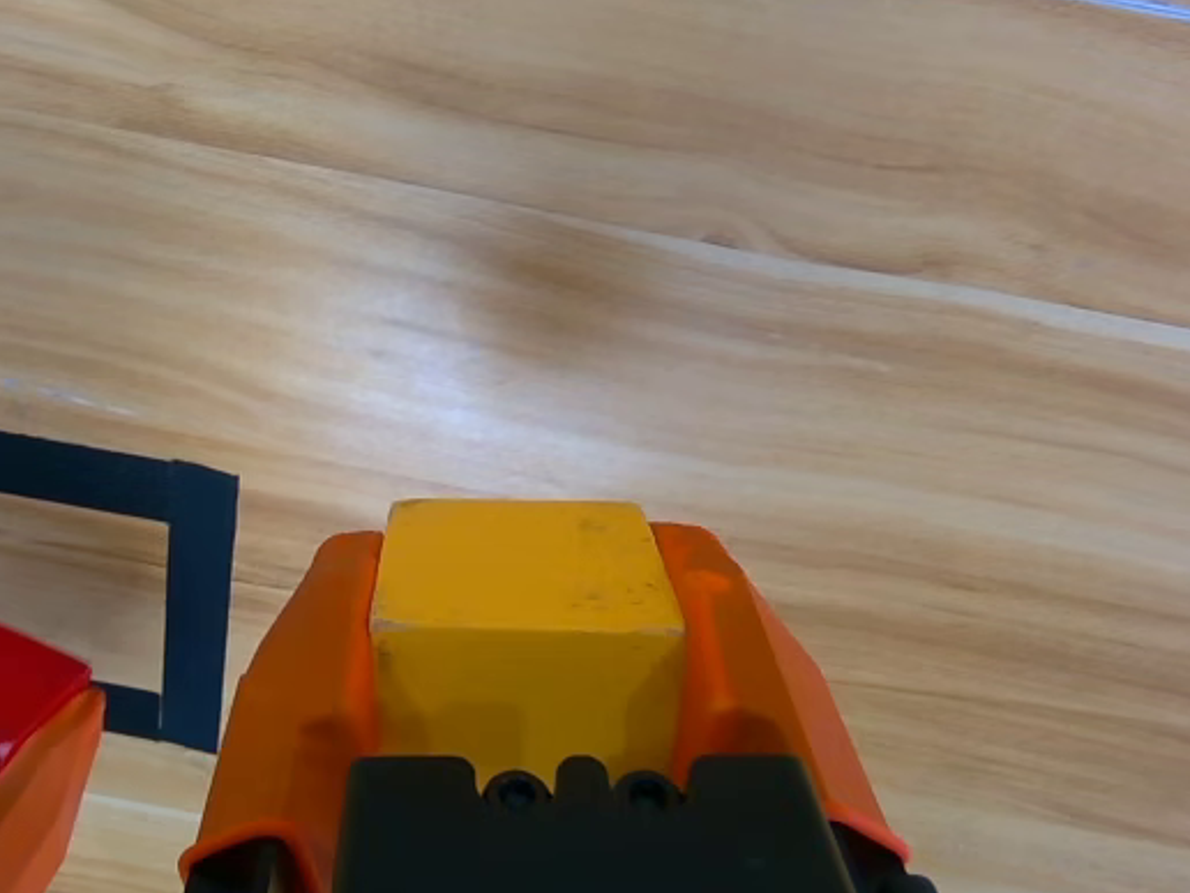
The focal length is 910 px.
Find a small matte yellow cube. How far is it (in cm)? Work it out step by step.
Location: (529, 626)
Edges: (374, 642), (681, 642)
Apparent span = 681 - 374 = 307 px
Actual span ≈ 3.9 cm
Depth = focal length × actual span / apparent span = 910 × 3.9 / 307 = 11.6 cm
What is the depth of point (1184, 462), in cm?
23.9
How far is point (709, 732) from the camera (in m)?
0.104
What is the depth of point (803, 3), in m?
0.203
